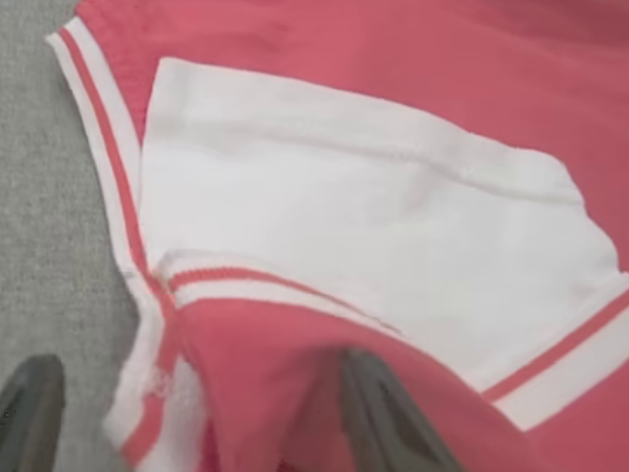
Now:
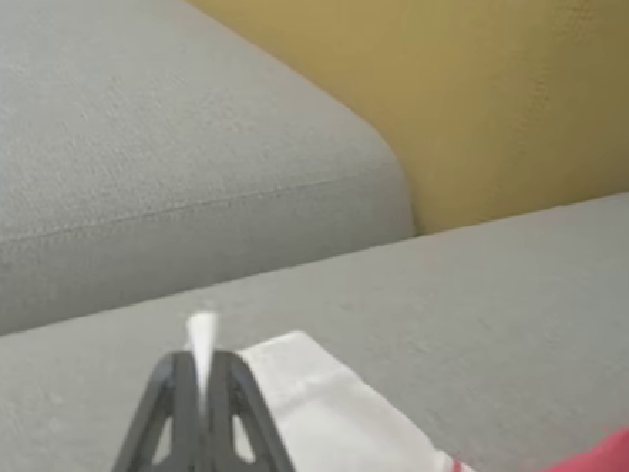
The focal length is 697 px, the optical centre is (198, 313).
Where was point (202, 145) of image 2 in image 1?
out of view
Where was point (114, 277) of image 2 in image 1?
out of view
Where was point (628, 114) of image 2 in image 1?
out of view
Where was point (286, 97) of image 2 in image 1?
out of view
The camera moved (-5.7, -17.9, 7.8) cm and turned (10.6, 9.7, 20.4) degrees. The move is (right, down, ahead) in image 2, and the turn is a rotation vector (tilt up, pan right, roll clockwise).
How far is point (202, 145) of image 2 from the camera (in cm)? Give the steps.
Same point in image 1: out of view, so can't triangulate
Estimated depth ≈ 55.2 cm
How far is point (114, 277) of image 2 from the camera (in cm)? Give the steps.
Same point in image 1: out of view, so can't triangulate
Estimated depth ≈ 49.1 cm
